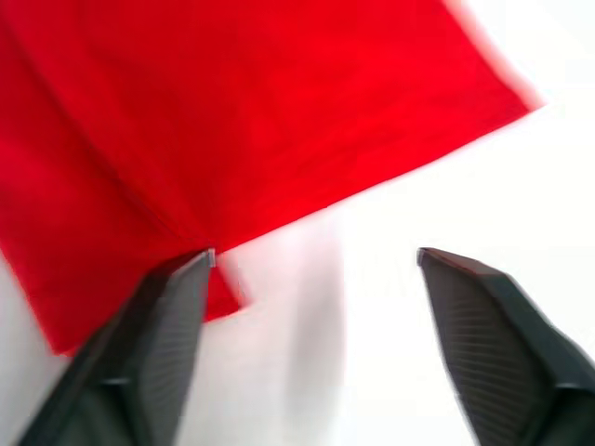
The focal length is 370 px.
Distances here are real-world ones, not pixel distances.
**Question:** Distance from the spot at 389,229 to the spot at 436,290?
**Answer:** Approximately 0.045 metres.

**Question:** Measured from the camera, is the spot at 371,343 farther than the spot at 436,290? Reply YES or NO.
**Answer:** YES.

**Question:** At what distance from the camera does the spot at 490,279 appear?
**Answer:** Approximately 0.072 metres.

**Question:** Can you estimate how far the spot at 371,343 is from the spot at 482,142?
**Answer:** Approximately 0.109 metres.

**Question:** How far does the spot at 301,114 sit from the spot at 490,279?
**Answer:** Approximately 0.104 metres.

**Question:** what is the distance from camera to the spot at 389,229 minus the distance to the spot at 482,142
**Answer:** Approximately -0.029 metres.

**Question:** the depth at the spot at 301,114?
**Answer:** Approximately 0.151 metres.

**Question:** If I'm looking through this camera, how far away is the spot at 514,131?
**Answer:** Approximately 0.175 metres.

